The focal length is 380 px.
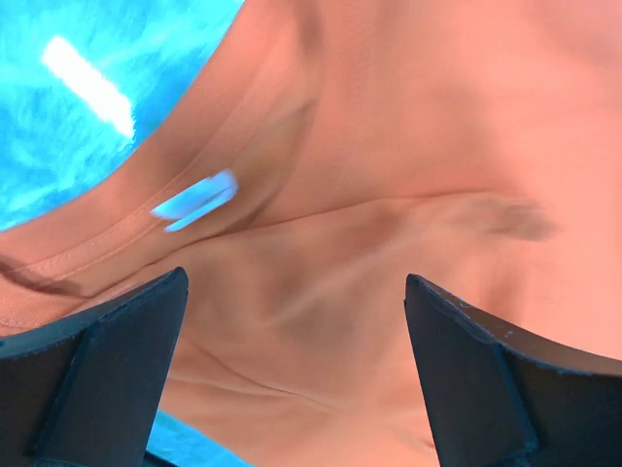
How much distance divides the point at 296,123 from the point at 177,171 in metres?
0.05

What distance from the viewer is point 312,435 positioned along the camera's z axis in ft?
0.79

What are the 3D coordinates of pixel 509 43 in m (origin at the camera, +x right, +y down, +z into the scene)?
(0.088, -0.085, 0.166)

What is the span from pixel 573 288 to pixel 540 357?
0.20 m

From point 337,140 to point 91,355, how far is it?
0.406 feet

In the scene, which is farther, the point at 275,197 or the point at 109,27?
the point at 275,197

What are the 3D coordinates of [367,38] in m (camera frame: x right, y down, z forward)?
(0.024, -0.080, 0.153)

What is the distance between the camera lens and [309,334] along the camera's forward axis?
20.7cm

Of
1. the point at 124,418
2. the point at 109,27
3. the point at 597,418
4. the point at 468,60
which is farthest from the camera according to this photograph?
the point at 468,60

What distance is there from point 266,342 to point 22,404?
143mm

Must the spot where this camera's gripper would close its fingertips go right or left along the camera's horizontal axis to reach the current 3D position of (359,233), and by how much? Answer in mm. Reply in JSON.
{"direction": "right", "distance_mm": 30}

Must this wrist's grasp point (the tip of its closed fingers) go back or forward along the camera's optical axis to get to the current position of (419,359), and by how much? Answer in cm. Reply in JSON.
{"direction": "back", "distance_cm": 2.0}

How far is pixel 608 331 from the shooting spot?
10.20 inches

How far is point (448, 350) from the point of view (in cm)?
10.2

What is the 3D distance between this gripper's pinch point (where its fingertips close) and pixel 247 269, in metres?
0.04

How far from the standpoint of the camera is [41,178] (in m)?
0.15

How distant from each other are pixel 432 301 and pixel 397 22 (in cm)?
11.3

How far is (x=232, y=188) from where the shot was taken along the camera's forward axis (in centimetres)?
16.7

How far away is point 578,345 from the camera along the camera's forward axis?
10.18 inches

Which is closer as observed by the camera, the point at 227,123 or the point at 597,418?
the point at 597,418

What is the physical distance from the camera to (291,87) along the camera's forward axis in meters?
0.15

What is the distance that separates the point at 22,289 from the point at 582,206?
0.932 ft

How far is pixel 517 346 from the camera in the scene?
0.08 meters

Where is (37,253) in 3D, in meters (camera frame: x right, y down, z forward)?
(-0.116, 0.007, 0.161)

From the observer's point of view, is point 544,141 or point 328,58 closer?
point 328,58

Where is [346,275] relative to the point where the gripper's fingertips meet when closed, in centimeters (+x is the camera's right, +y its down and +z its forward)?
(2.5, 0.3, 4.8)

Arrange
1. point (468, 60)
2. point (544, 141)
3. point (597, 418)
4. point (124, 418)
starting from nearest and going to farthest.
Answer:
point (597, 418), point (124, 418), point (468, 60), point (544, 141)
